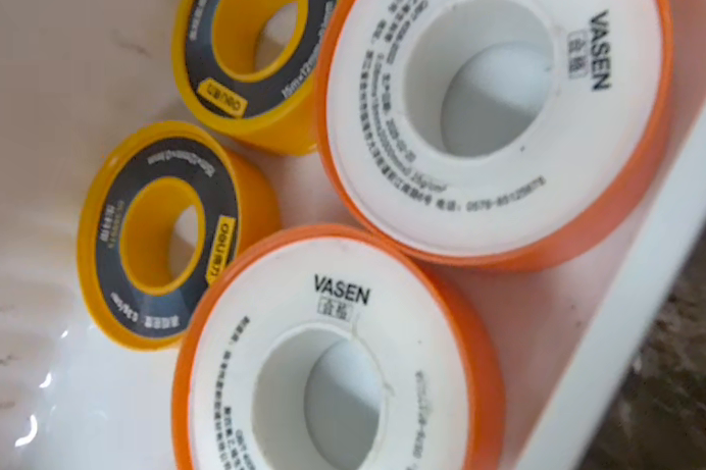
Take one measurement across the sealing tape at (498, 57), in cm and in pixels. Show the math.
Real size ≈ 7.2 cm
Edges: (324, 56), (669, 90)
Size in the image = √((669 − 324)² + (90 − 56)²) = 347 px
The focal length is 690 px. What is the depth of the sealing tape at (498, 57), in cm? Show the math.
Depth = focal length × real size ÷ size in the image = 690 × 7.2 ÷ 347 = 14.3 cm
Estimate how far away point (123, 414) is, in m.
0.197
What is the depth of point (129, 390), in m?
0.197
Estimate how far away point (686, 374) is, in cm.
13.7
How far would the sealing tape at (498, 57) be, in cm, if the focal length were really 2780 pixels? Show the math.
Depth = focal length × real size ÷ size in the image = 2780 × 7.2 ÷ 347 = 57.7 cm
